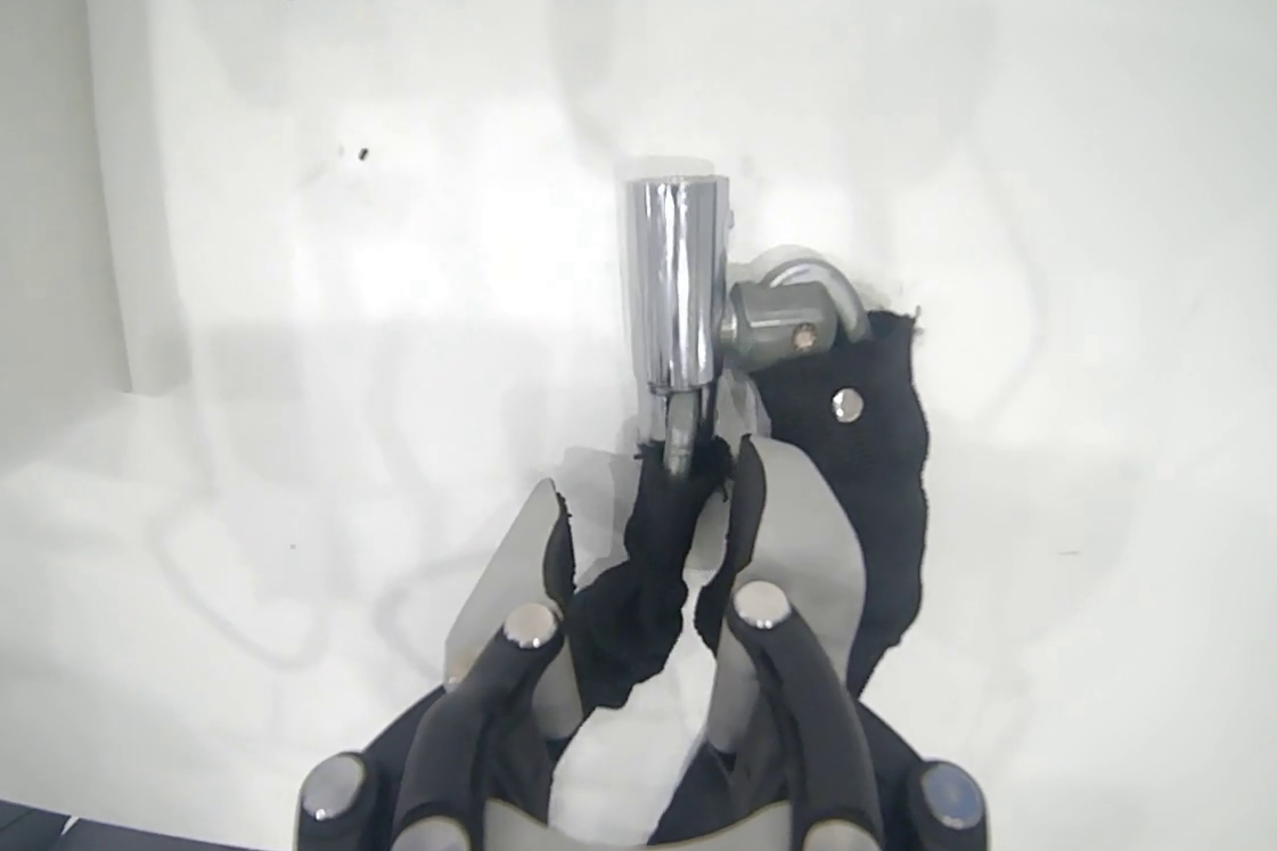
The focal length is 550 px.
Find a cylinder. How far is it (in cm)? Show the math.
Pixel: (674, 218)
Endpoints: (676, 176), (682, 390)
Size in the image = √((682 - 676)² + (390 - 176)²) = 214 px
True size ≈ 3.6 cm
Distance from the camera = focal length × true size / size in the image = 550 × 3.6 / 214 = 9.3 cm
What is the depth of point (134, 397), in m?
0.118
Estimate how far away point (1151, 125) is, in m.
0.093
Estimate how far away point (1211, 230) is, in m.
0.103
